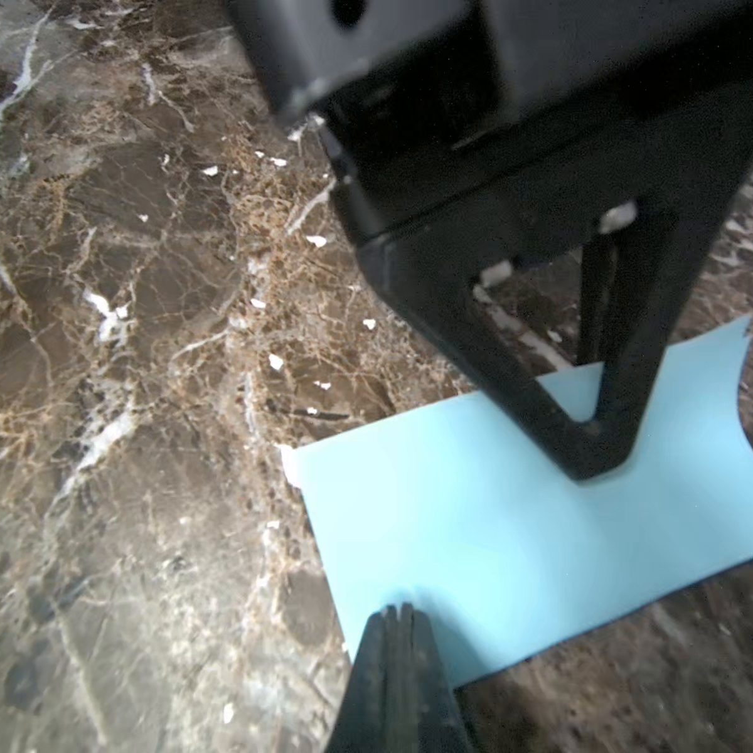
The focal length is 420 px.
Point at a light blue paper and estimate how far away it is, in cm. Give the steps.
Pixel: (450, 519)
Endpoints: (329, 583), (748, 443)
Span in the image = sqrt((748 - 329)**2 + (583 - 443)**2) = 442 px
Physical span ~ 12.1 cm
Distance from the camera = focal length * physical span / span in the image = 420 * 12.1 / 442 = 11.5 cm
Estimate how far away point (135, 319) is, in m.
0.151
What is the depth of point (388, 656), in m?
0.082
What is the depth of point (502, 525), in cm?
11.1
